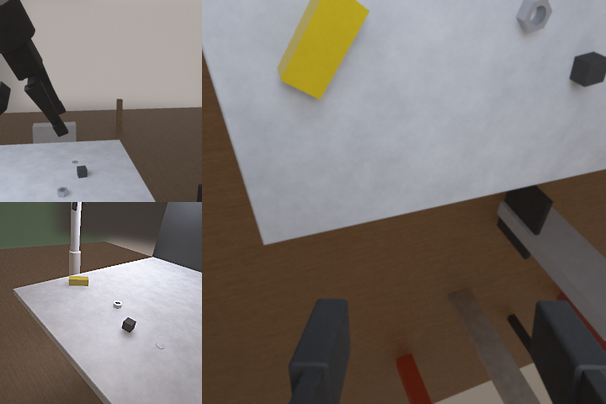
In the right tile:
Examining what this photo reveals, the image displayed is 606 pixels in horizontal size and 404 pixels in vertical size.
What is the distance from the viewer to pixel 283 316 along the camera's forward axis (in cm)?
209.9

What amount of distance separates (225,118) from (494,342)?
2.394 metres

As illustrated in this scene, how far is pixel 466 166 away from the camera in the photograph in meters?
0.527

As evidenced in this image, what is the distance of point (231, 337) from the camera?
6.713ft

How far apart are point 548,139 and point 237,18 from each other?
0.457 m

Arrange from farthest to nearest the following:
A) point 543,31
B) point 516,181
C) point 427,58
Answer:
point 516,181 > point 543,31 > point 427,58

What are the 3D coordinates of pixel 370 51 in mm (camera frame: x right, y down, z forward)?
(-35, -159, 367)

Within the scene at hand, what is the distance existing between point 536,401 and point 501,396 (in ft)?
0.656

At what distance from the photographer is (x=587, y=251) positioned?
1869 millimetres

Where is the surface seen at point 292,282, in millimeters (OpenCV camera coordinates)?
(-621, 447, 1935)

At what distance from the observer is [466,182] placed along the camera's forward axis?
549 mm

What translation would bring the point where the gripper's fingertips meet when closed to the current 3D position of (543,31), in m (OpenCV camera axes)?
(0.160, -0.247, 0.324)

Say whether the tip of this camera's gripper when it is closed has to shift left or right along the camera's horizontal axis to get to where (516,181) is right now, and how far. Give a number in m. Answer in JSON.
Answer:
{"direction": "right", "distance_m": 0.181}

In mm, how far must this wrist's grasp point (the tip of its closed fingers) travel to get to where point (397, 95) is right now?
348

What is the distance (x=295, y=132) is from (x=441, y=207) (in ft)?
5.369

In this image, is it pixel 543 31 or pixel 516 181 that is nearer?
pixel 543 31

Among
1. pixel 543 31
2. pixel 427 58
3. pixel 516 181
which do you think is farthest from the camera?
pixel 516 181

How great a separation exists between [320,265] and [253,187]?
1585 mm

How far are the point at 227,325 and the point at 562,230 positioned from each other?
1.980m

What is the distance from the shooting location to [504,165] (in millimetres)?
556

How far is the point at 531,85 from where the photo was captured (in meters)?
0.473

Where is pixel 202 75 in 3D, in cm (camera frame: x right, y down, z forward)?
(-66.4, -41.7, 114.3)

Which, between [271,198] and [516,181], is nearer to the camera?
[271,198]

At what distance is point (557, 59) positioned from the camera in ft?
1.514

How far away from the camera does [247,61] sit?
330 mm
